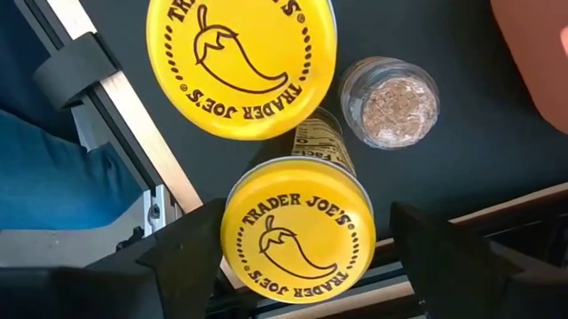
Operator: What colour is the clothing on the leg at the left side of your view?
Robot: Blue
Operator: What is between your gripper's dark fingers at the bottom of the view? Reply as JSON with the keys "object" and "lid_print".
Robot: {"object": "jar with a round lid", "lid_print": "a chili pepper and the words TRADER JOE'S"}
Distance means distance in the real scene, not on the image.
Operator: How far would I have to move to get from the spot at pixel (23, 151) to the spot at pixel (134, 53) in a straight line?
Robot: 0.436 meters
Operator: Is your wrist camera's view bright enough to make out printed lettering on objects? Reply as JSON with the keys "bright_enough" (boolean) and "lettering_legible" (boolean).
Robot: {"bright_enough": true, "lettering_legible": true}
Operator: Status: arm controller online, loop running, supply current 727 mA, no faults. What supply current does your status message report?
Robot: 727 mA
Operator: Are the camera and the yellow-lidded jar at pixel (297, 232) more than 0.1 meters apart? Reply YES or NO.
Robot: NO
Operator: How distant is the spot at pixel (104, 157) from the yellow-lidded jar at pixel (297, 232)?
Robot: 0.590 meters
